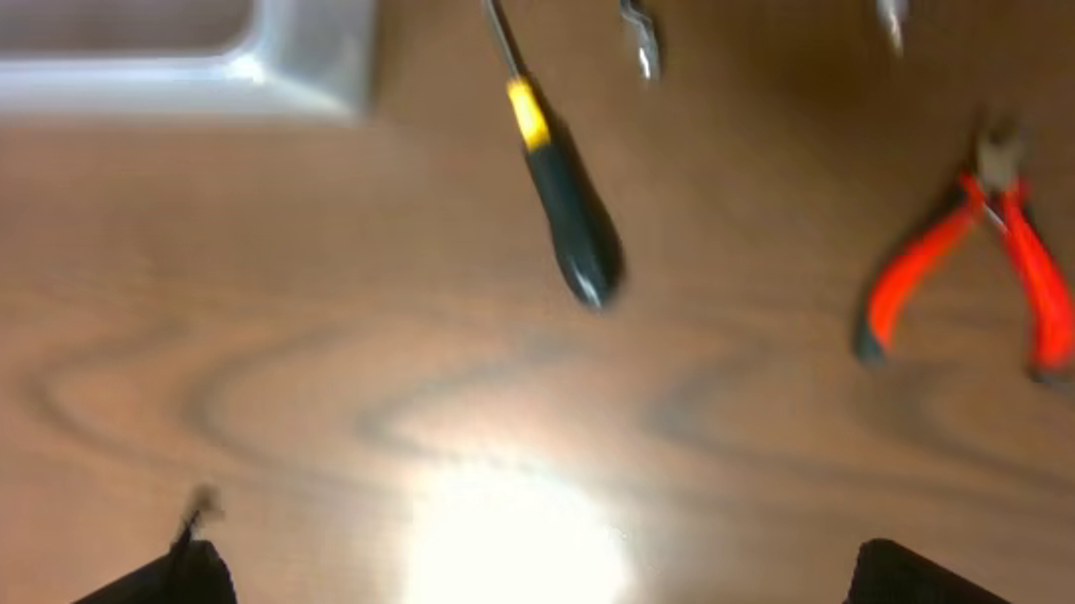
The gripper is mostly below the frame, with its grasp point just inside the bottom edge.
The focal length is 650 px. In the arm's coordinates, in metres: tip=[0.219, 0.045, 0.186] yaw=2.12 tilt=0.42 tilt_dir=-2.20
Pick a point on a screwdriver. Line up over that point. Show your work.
Screwdriver: at (587, 248)
Going straight down, the gripper lands at: (611, 413)
Error right in the picture: about -0.009 m
Error up in the picture: about 0.073 m
Picture right, in the arm's axes = (cos(yaw), sin(yaw)) = (cos(2.12), sin(2.12)) = (-0.522, 0.853)
Picture up, in the arm's axes = (-sin(yaw), cos(yaw)) = (-0.853, -0.522)
Move = error right * picture right + error up * picture up = -0.009 * (-0.522, 0.853) + 0.073 * (-0.853, -0.522) = (-0.058, -0.046) m
New position = tip + move = (0.219, 0.045) + (-0.058, -0.046) = (0.161, -0.001) m
Length of the move = sqrt((-0.058)^2 + (-0.046)^2) = 0.074 m
Lined up to begin with (within 0.02 m)? 0.074 >= 0.02, so no
